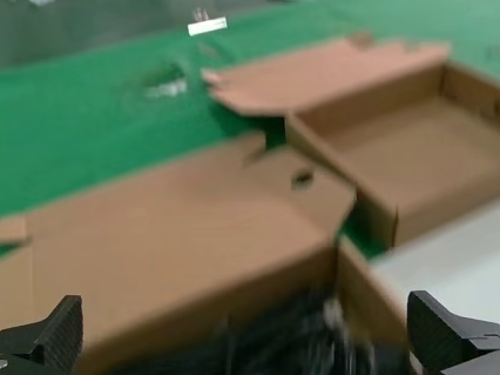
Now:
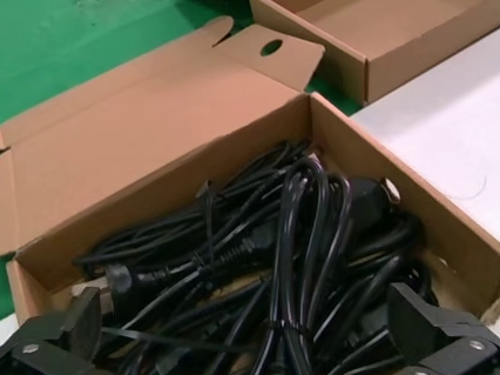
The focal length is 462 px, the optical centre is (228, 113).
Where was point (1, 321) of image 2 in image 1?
out of view
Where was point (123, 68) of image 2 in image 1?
[154, 171]
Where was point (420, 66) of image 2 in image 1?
[448, 218]
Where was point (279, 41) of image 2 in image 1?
[311, 171]
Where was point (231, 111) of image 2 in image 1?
[259, 245]
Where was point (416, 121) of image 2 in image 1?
[441, 279]
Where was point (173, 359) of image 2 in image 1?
out of view
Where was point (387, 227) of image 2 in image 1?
out of view
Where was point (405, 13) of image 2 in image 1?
[434, 155]
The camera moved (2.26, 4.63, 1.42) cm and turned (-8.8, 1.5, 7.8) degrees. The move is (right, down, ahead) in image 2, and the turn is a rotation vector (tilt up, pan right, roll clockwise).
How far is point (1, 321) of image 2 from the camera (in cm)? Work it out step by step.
Same point in image 1: out of view, so can't triangulate
Depth: about 32.3 cm
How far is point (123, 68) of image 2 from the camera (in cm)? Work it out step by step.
Same point in image 1: (154, 171)
Lens distortion: small
Without the rotation = (154, 171) rotated by (8.8, -1.5, -7.8) degrees = (146, 110)
Shift in y = 110 - 68 = 42 px
Pixels from centre = 110 - 113 = -3 px
Depth = (focal length * move down - pixels from centre * move ahead) / shift = (462 * 4.63 - (-3) * 1.42) / 42 = (2139.06 - (-4.26)) / 42 = 2143.32 / 42 = 51.0 cm
